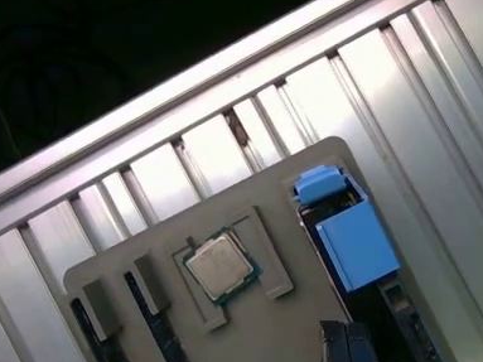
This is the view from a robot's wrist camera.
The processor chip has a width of 3.3 cm.
